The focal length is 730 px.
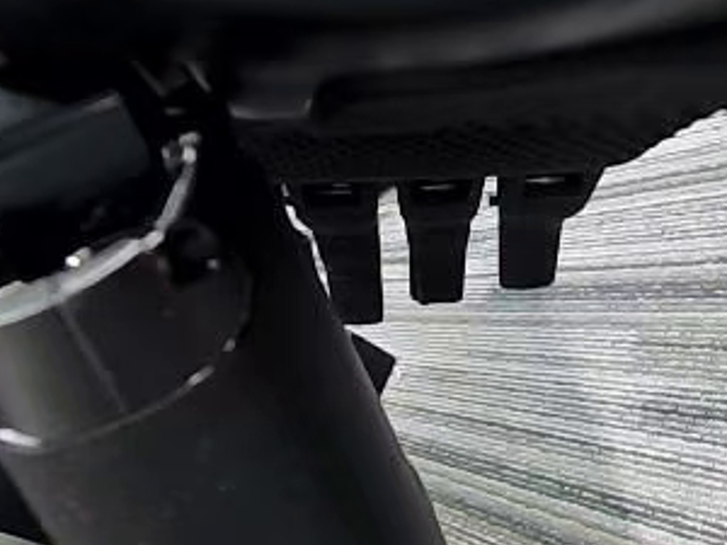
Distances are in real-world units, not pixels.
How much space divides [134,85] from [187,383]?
23 mm

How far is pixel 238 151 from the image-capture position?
0.206 feet

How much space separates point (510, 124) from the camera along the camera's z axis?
6.5 centimetres

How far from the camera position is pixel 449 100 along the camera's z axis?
5.6cm

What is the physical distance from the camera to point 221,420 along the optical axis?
0.197ft

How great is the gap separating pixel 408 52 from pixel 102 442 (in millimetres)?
38

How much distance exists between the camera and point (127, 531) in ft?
0.204

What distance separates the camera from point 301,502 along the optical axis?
65mm

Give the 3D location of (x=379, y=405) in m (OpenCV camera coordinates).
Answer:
(0.002, 0.014, 0.076)

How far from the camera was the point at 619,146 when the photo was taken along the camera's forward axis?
7.2 cm

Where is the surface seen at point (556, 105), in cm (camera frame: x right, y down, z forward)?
(1.5, -1.2, 5.8)

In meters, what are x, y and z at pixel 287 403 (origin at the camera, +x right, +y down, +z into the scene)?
(-0.007, 0.012, 0.063)

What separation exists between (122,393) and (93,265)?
10 mm

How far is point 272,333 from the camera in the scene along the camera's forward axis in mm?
61

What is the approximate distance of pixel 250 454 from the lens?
6.2 centimetres

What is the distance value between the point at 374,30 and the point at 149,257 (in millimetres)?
22

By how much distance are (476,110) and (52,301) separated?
35 millimetres

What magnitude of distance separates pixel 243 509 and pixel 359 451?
0.013m
